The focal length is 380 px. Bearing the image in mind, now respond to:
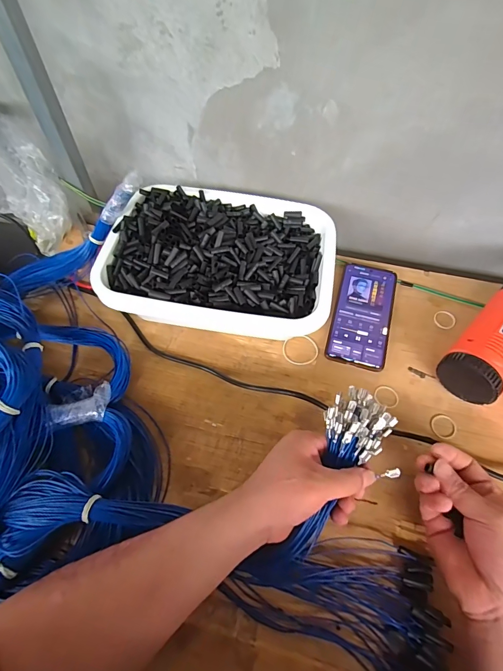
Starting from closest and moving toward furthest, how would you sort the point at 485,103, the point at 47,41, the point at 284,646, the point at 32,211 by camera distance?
the point at 284,646 < the point at 485,103 < the point at 47,41 < the point at 32,211

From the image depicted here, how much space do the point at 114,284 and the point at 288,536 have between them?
0.344 metres

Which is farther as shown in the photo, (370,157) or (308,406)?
(370,157)

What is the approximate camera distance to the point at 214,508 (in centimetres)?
34.0

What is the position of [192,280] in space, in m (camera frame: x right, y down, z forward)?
(-0.073, -0.068, 0.464)

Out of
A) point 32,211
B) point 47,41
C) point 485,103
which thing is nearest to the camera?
point 485,103

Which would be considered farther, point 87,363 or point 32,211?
point 32,211

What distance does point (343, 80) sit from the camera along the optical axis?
449 millimetres

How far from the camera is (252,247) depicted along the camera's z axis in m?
0.493

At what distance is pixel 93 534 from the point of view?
1.259 ft

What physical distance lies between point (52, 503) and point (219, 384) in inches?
8.49

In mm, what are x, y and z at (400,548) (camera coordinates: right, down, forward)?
(152, 217, 383)

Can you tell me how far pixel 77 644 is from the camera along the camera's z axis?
29.5cm

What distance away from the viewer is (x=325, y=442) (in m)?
0.377

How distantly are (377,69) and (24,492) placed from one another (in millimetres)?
591

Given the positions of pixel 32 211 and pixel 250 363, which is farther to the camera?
pixel 32 211

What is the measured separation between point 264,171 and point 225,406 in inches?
14.13

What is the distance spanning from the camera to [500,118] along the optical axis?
440 millimetres

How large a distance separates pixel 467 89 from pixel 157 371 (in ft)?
1.616

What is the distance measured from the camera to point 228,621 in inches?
14.11

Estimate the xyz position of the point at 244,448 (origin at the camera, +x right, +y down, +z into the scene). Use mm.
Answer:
(-9, 133, 442)

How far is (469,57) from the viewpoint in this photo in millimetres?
395

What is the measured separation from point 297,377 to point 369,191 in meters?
0.305
